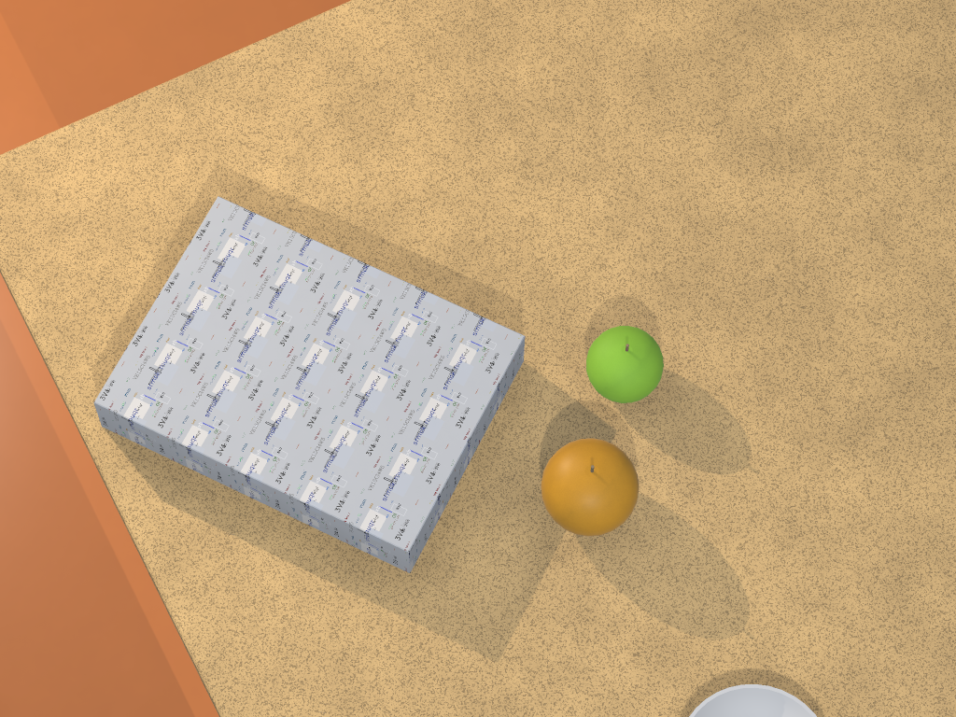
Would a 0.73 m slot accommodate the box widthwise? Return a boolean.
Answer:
True
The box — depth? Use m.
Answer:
2.14 m
